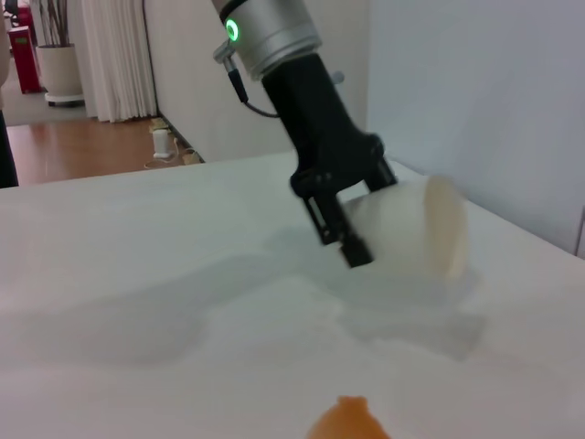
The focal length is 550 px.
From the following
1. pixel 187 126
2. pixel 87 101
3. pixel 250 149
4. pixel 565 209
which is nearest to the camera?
pixel 565 209

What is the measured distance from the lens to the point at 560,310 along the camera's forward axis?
0.446 metres

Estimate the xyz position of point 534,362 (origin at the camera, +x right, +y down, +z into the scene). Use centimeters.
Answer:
(16.3, 9.8, 38.7)

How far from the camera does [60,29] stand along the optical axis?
3.102 metres

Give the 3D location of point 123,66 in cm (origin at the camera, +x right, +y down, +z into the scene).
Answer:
(-86.8, -76.9, 277.0)

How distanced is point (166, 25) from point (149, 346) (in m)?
2.236

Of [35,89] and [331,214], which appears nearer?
[331,214]

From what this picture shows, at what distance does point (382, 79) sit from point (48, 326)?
1.745ft

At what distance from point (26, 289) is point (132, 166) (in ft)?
6.195

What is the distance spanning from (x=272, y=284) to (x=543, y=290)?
0.753 ft

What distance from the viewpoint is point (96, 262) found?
20.11 inches

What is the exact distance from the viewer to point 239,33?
35.7 cm

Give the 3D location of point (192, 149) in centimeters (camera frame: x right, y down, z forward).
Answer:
(-45.3, -30.6, 236.3)

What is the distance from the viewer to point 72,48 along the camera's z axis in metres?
3.124

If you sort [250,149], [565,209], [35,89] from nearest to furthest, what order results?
[565,209] < [250,149] < [35,89]

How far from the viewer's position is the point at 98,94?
9.186 feet

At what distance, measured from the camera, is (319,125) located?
354 mm

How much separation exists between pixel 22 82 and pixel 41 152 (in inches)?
51.47

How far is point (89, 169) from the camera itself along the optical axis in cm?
225.3

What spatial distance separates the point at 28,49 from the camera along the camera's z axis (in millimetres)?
3399

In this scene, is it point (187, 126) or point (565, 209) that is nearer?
point (565, 209)

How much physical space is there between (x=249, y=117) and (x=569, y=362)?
4.502ft

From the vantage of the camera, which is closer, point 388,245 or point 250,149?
point 388,245
